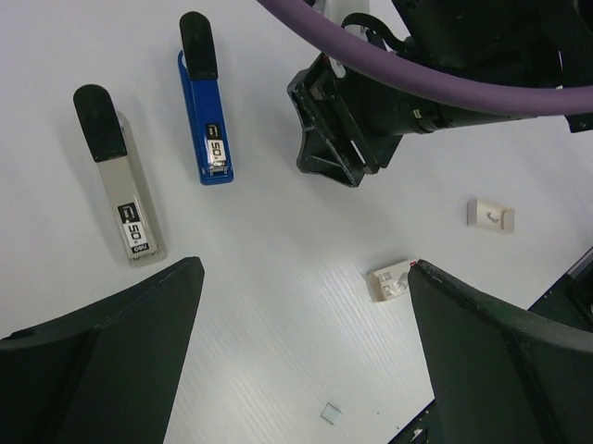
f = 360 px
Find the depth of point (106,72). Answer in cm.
About 35.2 centimetres.
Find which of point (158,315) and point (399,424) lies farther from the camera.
Point (399,424), it's more distant.
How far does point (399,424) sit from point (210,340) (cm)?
roughly 19.4 centimetres
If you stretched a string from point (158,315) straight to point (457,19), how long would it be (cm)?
approx 17.0 centimetres
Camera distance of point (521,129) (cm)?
About 47.5 centimetres.
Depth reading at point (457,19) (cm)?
Depth: 15.8 centimetres.
